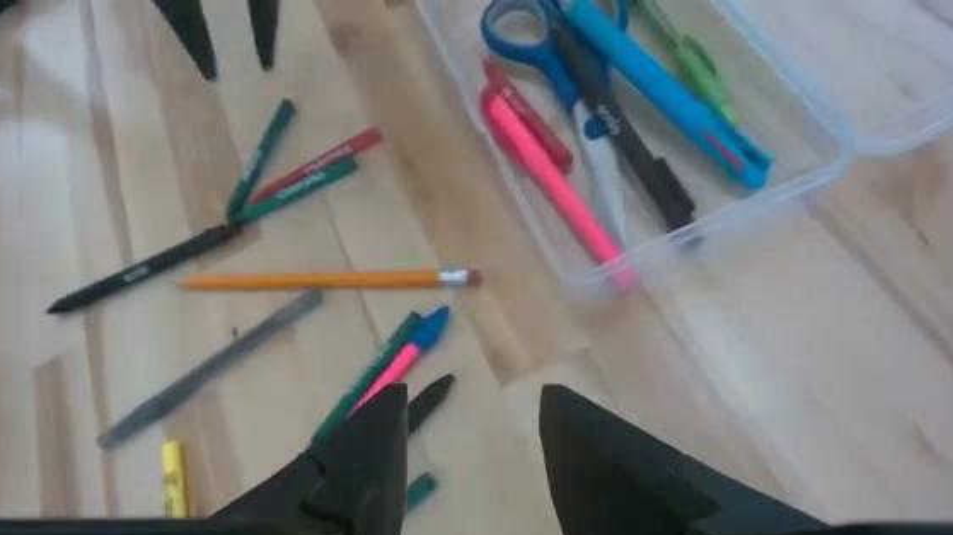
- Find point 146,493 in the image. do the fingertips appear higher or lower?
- Higher
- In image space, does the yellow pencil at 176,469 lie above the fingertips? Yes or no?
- No
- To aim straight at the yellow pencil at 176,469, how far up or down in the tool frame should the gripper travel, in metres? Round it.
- Down by 0.12m
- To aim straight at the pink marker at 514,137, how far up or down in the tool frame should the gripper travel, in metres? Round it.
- Up by 0.04m
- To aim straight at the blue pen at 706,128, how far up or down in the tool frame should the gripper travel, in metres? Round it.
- Up by 0.05m
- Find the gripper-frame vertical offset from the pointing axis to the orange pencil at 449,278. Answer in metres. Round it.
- Down by 0.03m
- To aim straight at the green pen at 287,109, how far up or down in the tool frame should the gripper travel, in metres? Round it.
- Up by 0.05m
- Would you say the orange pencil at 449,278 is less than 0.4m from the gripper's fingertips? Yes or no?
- Yes
